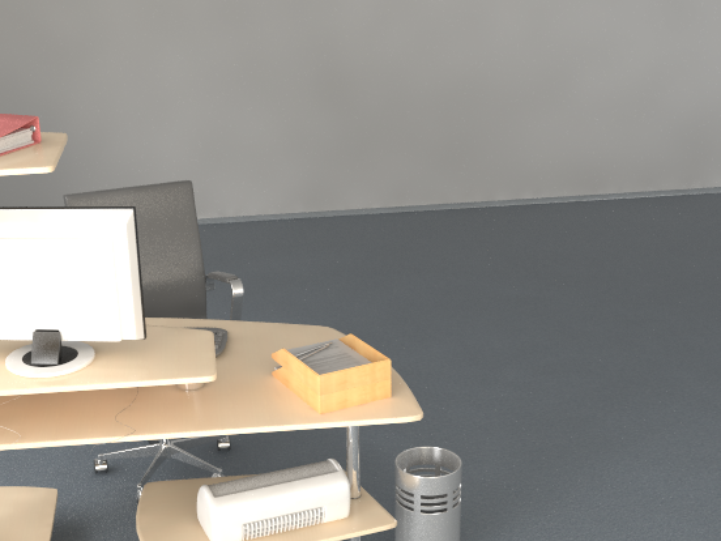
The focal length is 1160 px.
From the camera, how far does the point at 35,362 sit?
308cm

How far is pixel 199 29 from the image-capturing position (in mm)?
7213

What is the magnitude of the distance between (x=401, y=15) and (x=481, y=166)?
1125 millimetres

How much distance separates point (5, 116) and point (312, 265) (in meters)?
3.74

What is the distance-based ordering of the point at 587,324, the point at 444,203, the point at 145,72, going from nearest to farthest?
the point at 587,324, the point at 145,72, the point at 444,203

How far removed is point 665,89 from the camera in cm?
778

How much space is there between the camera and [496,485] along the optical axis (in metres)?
4.26

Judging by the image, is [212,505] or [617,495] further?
[617,495]

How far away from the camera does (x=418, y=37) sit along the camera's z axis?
7.43 meters

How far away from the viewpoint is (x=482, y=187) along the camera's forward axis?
7807 millimetres

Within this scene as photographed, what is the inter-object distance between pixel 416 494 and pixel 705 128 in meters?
5.06

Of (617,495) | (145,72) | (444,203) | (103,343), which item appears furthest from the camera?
(444,203)

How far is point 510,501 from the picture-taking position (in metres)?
4.15

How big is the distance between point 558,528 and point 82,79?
4.53 meters

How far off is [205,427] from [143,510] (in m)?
0.62

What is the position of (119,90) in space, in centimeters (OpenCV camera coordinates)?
(-152, -113, 725)

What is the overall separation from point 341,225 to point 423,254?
80 cm

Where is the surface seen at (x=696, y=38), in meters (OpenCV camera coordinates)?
(2.13, -1.47, 7.70)

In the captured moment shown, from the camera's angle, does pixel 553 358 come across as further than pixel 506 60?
No

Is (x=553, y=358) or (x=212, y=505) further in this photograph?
(x=553, y=358)

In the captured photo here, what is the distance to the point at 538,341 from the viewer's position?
5572 millimetres

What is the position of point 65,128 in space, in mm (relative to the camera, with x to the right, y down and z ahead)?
(-1868, -902, 7276)

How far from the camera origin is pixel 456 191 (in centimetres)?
779
